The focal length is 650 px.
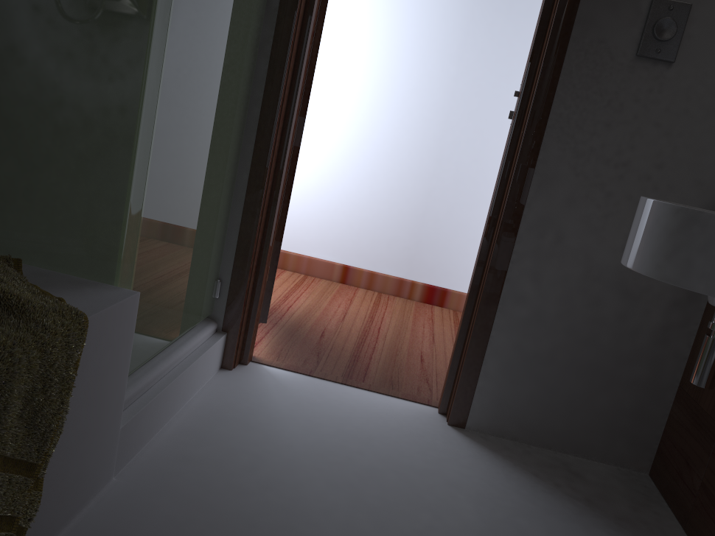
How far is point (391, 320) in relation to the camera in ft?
10.5

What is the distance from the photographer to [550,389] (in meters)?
2.10

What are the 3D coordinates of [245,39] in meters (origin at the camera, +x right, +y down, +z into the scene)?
(-0.32, -0.65, 1.87)

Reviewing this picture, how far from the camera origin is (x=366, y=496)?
1.64 m

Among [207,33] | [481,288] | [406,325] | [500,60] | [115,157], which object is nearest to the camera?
[115,157]

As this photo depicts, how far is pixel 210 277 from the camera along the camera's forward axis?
6.80ft

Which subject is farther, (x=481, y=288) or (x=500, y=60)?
(x=500, y=60)

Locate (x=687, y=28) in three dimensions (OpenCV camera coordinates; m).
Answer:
(0.94, -0.68, 1.86)

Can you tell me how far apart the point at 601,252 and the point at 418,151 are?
5.65ft

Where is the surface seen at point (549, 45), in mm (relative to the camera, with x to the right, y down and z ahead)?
(561, -652, 1911)

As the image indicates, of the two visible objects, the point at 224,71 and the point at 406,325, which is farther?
the point at 406,325

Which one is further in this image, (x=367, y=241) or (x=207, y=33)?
(x=367, y=241)

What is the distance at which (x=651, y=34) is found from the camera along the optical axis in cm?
186

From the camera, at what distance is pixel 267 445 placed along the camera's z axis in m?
1.78

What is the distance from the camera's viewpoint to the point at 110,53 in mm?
1320

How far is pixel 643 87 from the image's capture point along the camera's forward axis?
1.90m

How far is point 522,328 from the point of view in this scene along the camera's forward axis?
2.08 m

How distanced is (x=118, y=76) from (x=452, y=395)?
1.45 metres

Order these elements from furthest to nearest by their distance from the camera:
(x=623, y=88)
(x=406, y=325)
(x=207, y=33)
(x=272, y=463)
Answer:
(x=406, y=325)
(x=623, y=88)
(x=272, y=463)
(x=207, y=33)

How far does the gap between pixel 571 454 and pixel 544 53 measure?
1271 millimetres

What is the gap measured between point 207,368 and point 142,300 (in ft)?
1.80

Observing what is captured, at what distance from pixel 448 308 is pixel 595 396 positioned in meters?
1.63

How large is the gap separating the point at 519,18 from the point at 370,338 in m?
1.85
